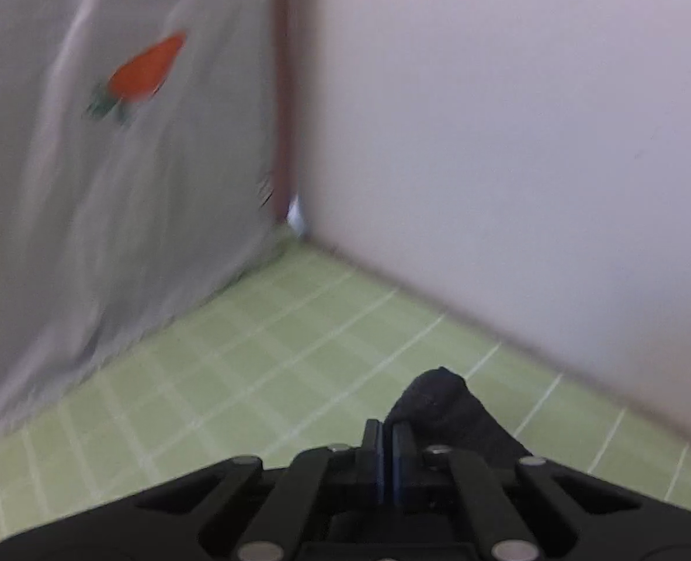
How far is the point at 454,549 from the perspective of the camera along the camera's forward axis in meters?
0.053

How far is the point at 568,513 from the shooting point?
0.058m

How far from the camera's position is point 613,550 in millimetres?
44

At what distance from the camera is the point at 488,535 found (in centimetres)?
5.4
